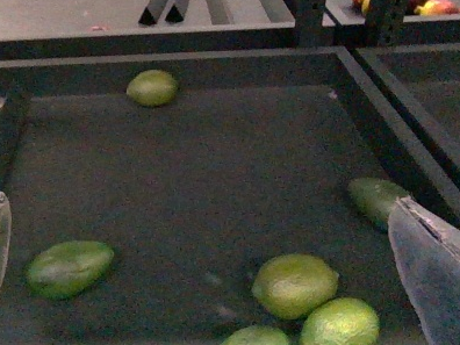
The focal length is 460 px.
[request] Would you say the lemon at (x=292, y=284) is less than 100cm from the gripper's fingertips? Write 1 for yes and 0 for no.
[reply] 1
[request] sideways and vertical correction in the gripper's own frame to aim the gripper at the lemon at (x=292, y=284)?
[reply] right: 12.6cm / down: 32.5cm
